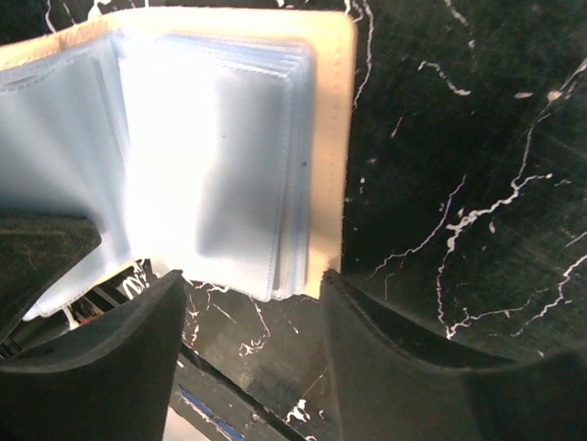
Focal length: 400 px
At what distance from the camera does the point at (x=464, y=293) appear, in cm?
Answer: 12.8 cm
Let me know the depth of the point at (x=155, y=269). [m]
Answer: 0.180 m
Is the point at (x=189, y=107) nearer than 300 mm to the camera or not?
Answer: Yes
